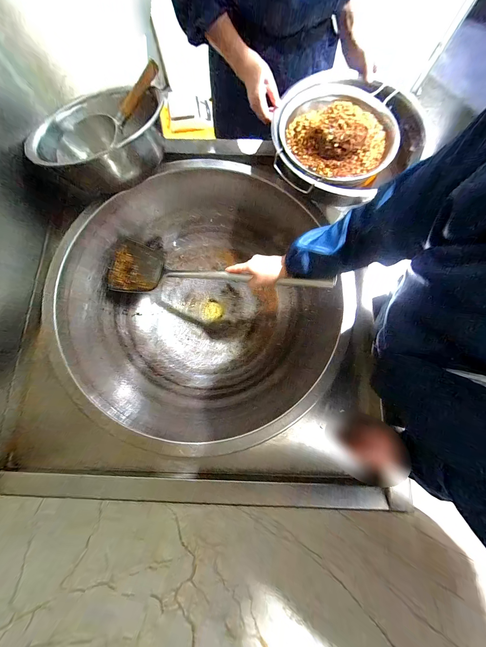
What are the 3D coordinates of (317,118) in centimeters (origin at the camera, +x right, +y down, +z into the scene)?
(17.5, -47.8, 49.1)

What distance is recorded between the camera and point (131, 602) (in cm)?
27.2

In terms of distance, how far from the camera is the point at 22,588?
27.6 centimetres

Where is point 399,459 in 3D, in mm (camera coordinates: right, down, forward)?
(351, 306, 472)

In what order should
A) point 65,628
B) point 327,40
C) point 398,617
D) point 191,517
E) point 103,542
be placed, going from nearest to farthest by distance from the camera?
point 65,628 → point 398,617 → point 103,542 → point 191,517 → point 327,40

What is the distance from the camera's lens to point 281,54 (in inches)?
22.39

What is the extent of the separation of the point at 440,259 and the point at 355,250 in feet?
0.62

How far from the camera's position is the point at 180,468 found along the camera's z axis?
20.06 inches

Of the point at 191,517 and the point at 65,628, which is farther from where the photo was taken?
the point at 191,517

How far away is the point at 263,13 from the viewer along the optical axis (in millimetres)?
498

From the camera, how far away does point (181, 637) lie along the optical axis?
0.24 meters

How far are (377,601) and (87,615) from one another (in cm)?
37.4

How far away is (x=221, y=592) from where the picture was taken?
286 mm

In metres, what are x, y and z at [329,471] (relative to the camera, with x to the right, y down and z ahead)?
(0.212, 0.363, 0.515)

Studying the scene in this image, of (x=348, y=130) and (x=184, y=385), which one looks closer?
(x=348, y=130)

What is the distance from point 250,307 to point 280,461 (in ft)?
1.56

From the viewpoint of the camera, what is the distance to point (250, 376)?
0.65m

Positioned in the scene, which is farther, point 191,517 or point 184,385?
point 184,385

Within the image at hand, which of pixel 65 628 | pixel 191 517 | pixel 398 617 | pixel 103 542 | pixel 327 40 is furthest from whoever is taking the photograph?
pixel 327 40

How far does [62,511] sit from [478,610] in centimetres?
69.2

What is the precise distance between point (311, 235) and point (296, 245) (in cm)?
3.9

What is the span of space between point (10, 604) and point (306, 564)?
396mm

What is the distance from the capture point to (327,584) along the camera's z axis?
305mm
